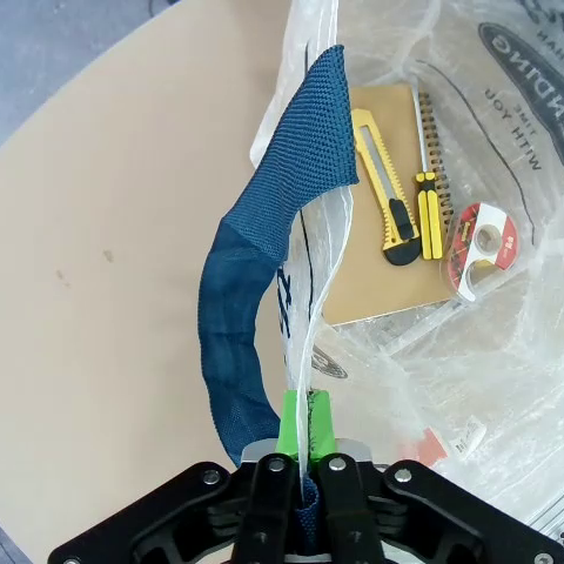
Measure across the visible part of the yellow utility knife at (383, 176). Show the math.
Actual span ≈ 13.5 cm
Opposite edges: (367, 111), (406, 263)
Span in the image = √((406 - 367)² + (263 - 111)²) = 157 px
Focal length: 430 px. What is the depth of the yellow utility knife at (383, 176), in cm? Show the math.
Distance from the camera = focal length · actual span / span in the image = 430 · 13.5 / 157 = 37.0 cm
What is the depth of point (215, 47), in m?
0.373
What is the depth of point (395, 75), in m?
0.354
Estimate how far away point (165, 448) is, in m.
0.391
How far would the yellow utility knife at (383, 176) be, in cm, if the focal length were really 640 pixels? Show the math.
Distance from the camera = focal length · actual span / span in the image = 640 · 13.5 / 157 = 55.0 cm
